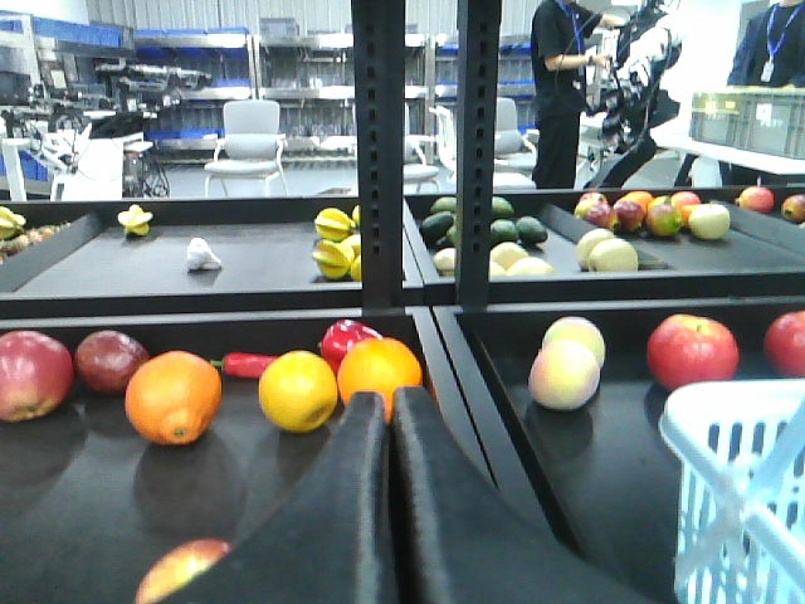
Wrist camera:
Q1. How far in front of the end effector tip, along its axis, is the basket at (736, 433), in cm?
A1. 27.0

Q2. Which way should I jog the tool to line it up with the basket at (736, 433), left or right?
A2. right

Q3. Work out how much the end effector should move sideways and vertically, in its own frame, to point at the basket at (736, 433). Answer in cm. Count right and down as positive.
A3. 25.3, 19.9

